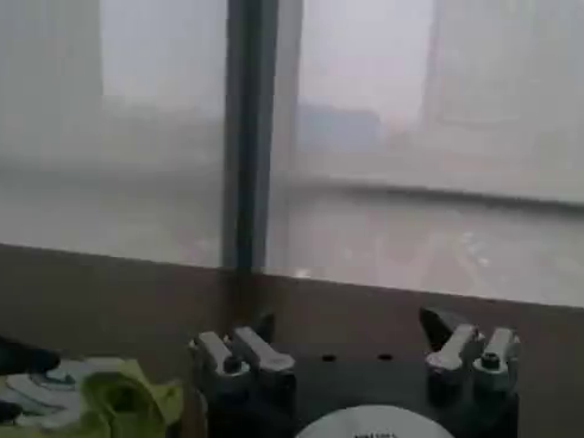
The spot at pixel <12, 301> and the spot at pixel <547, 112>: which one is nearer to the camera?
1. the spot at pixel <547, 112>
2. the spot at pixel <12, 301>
2. the spot at pixel <12, 301>
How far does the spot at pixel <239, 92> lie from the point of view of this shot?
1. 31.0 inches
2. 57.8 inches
1. 31.0 inches
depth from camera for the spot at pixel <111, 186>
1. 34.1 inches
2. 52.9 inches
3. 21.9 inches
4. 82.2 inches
1. 34.1 inches
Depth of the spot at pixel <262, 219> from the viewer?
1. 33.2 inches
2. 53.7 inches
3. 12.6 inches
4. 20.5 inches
1. 33.2 inches
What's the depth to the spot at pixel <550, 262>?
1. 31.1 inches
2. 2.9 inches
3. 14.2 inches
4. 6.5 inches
1. 31.1 inches
